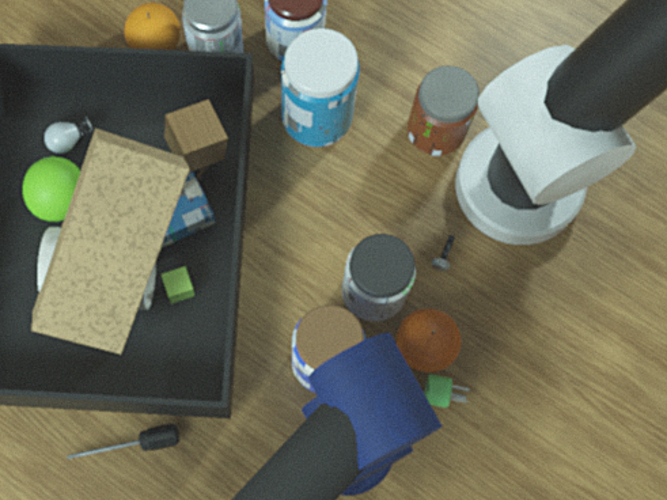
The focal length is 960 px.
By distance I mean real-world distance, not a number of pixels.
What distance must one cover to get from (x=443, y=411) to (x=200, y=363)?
265 mm

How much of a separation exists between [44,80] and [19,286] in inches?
10.17

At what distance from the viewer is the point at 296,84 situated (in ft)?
3.28

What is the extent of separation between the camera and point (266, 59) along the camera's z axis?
1157mm

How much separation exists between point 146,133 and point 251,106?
12.9 centimetres

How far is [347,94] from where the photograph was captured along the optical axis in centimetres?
101.7

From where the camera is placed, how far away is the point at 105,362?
102.8cm

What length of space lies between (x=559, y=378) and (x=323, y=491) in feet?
1.43

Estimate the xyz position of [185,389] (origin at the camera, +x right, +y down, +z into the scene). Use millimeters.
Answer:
(-159, 150, 1023)

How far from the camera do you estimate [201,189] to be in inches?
43.13

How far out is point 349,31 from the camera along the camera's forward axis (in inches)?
46.19

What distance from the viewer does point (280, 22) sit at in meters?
1.07

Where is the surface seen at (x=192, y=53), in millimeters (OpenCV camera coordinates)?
(-160, -222, 1070)

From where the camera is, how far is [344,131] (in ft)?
3.64

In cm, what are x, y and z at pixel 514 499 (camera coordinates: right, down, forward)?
(18.5, 25.7, 100.9)

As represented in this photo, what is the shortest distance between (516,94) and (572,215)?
0.667ft

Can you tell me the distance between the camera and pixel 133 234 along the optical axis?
3.002ft
